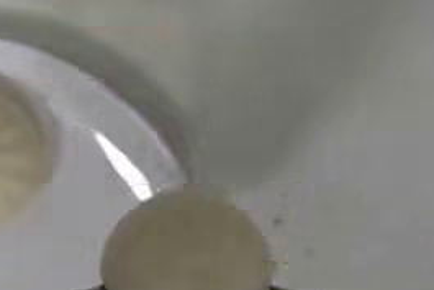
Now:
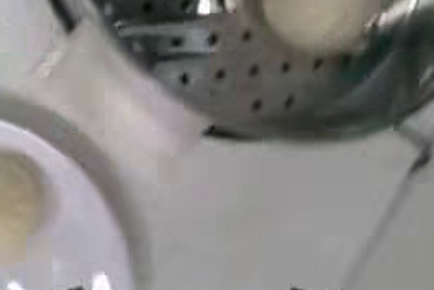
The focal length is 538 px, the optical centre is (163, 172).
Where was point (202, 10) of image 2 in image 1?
out of view
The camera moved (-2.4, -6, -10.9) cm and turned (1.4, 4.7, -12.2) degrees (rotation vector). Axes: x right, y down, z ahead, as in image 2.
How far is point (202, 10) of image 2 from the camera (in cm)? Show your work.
Same point in image 1: out of view, so can't triangulate
Depth by eye ≈ 33.3 cm
